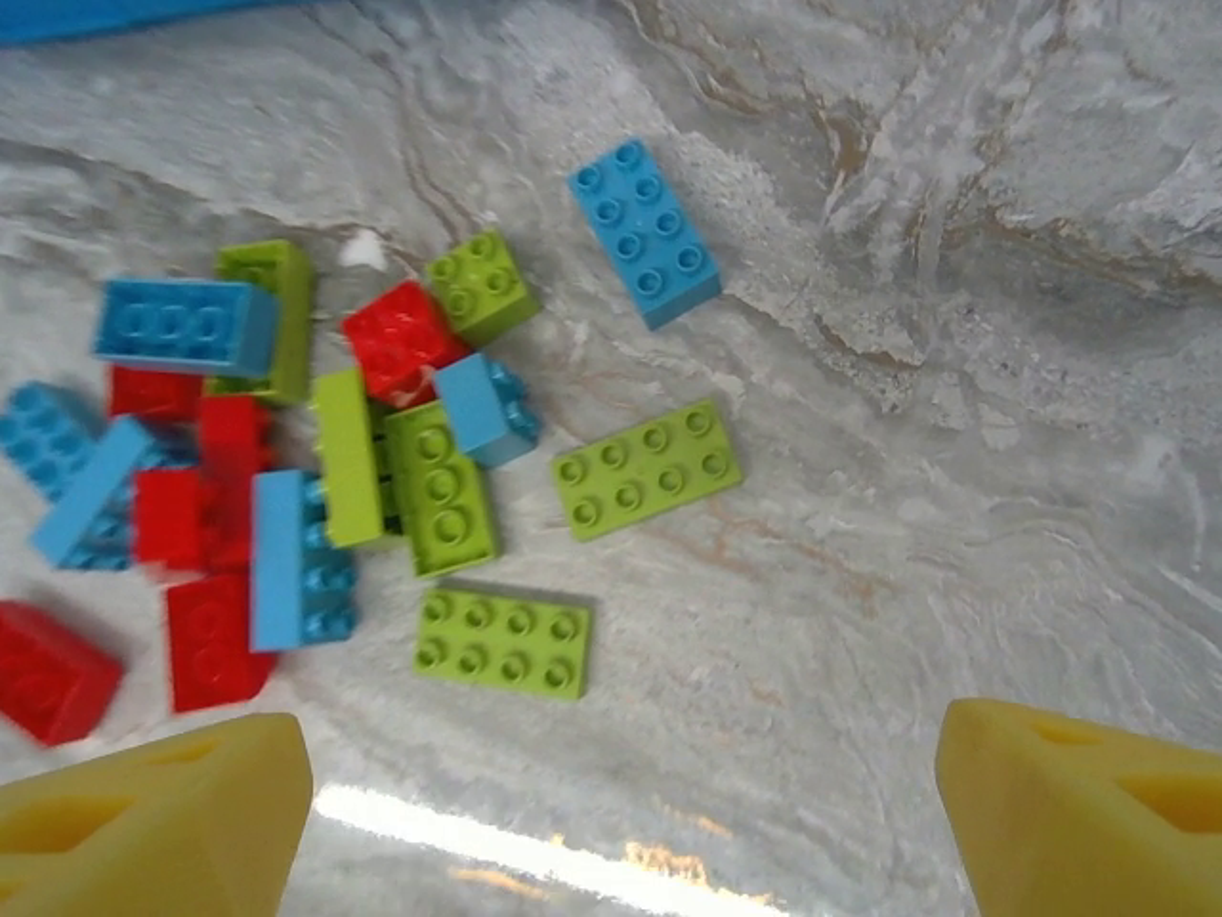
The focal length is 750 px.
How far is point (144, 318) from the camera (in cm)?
28.4
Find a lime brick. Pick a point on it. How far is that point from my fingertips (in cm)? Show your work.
Where the fingertips would meet: pixel (622, 741), depth ≈ 9.3 cm
Lime brick: pixel (673, 459), depth ≈ 26.3 cm
Forward = object depth - fingertip depth = 26.3 - 9.3 = 17.0 cm
Right of the fingertips ≈ 2.0 cm
Down from the fingertips ≈ -3.5 cm
Distance = √(forward² + right² + down²) = √(17.0² + 2.0² + (-3.5)²) = 17.5 cm
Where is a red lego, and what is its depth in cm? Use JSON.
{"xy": [58, 679], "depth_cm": 29.1}
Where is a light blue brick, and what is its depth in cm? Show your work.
Position in the image: (302, 577)
Edges: (303, 472), (303, 646)
Apparent size = 646 - 472 = 174 px
Actual size ≈ 6.2 cm
Distance from the camera = focal length × actual size / apparent size = 750 × 6.2 / 174 = 26.7 cm
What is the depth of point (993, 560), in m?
0.244
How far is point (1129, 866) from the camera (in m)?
0.061
